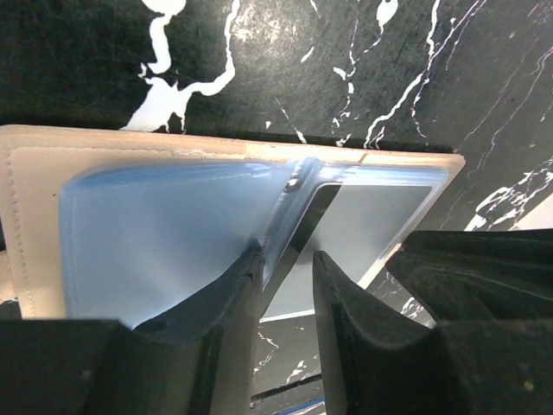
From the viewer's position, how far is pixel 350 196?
0.140 metres

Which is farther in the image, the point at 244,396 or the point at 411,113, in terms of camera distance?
the point at 411,113

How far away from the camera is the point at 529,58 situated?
0.424ft

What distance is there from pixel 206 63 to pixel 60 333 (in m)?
0.071

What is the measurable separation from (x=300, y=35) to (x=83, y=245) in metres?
0.081

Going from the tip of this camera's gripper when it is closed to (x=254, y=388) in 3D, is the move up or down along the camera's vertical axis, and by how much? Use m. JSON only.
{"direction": "down", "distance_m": 0.120}

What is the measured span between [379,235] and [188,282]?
87mm

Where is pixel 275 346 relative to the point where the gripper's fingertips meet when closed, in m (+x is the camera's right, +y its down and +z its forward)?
(-0.004, 0.068, 0.085)

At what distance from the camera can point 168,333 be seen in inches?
2.77

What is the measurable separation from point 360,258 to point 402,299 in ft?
0.355

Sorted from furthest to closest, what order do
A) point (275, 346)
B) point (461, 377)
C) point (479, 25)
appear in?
point (275, 346) → point (479, 25) → point (461, 377)

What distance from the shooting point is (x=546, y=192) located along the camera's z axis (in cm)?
22.5

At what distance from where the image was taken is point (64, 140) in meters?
0.087

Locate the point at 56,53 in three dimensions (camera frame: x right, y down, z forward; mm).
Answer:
(-44, -31, 76)

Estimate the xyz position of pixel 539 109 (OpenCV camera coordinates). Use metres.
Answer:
(0.114, -0.042, 0.155)

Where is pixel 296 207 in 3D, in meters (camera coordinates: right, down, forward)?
(0.007, 0.000, 0.132)

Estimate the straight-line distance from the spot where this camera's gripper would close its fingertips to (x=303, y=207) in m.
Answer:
0.025

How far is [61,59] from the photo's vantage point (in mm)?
77

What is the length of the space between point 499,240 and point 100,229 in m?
0.145

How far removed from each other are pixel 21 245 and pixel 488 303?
0.156m

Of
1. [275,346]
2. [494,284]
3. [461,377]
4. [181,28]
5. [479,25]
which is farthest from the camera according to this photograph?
[275,346]

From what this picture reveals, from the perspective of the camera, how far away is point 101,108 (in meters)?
0.087

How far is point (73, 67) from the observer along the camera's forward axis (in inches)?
3.09

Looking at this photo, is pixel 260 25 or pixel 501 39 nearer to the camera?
pixel 260 25

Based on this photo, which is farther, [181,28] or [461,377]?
[181,28]

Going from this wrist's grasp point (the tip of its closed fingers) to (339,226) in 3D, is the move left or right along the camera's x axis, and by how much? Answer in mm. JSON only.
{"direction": "right", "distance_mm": 22}

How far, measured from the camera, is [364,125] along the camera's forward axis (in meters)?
0.123
